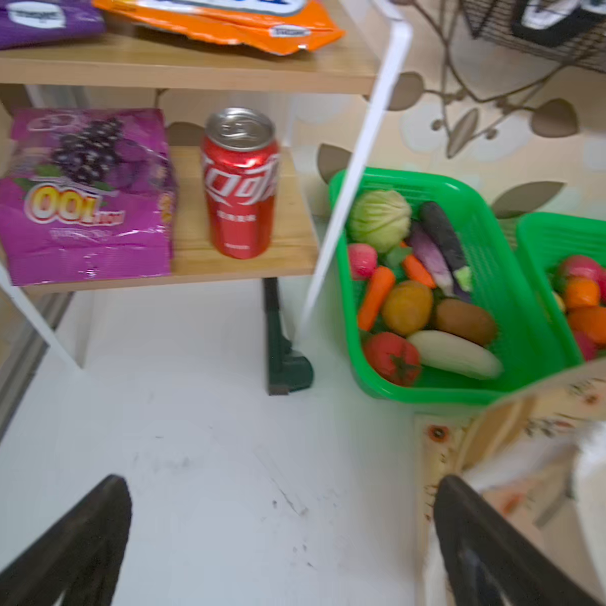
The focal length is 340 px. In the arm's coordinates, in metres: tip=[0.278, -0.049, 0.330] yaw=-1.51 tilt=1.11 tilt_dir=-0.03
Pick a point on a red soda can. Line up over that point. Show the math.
Red soda can: at (239, 148)
Where the gripper would land: (230, 551)
Gap right in the image ≈ -0.024 m, ignoring height (the point only appears right of the landing spot because of the viewpoint)
Gap up in the image ≈ 0.221 m
Image right, in the arm's axes = (cos(yaw), sin(yaw)) = (cos(-1.51), sin(-1.51)) = (0.061, -0.998)
Image up, in the arm's axes = (-sin(yaw), cos(yaw)) = (0.998, 0.061)
Move = gap right × image right + gap up × image up = -0.024 × (0.061, -0.998) + 0.221 × (0.998, 0.061) = (0.219, 0.037) m
Goal = tip + move = (0.278, -0.049) + (0.219, 0.037) = (0.497, -0.012) m
Distance to move = √(0.219² + 0.037²) = 0.222 m
Lined up already (within 0.02 m)? 0.222 ≥ 0.02, so no
